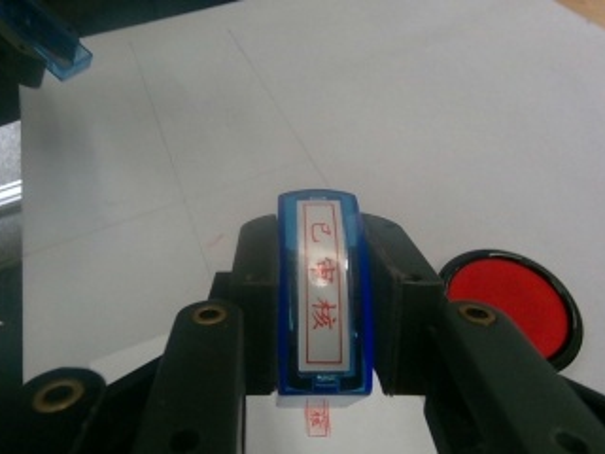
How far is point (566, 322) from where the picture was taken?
204mm

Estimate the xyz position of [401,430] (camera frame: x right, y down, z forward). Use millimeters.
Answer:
(45, 92, 188)

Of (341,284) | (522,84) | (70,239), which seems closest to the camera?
(341,284)

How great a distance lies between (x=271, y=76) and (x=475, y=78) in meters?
0.168

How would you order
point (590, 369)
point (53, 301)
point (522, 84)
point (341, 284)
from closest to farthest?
1. point (341, 284)
2. point (590, 369)
3. point (53, 301)
4. point (522, 84)

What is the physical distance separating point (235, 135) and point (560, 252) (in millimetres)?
226

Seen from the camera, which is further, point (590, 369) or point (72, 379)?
point (590, 369)

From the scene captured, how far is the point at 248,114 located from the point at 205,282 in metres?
0.150

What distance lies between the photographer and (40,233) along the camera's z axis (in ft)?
0.854

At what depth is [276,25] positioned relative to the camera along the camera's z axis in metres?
0.399

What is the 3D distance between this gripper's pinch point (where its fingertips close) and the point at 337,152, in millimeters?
193

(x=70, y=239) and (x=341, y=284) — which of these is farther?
(x=70, y=239)

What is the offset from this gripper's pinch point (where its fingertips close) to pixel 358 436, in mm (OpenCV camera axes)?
(22, 88, 74)

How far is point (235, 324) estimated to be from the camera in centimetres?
6.7

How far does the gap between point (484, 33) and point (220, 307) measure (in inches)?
15.80

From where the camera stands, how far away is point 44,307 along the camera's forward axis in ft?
0.754

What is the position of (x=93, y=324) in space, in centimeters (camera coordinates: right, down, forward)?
(-11.7, 5.4, 22.3)

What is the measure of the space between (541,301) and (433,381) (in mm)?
165

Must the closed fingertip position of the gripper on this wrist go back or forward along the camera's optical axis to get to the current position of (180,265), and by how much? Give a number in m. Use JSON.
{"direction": "forward", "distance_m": 0.131}

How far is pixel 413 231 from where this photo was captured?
0.253 meters

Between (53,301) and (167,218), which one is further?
(167,218)

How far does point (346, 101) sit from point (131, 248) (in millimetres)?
197

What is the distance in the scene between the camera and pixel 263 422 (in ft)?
0.627

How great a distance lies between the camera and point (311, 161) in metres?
0.290

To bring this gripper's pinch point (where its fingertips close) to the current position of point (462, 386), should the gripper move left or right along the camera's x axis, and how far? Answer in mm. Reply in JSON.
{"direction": "right", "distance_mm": 21}

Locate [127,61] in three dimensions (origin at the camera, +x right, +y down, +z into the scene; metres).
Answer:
(-0.164, -0.155, 0.374)

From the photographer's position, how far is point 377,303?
0.084 m
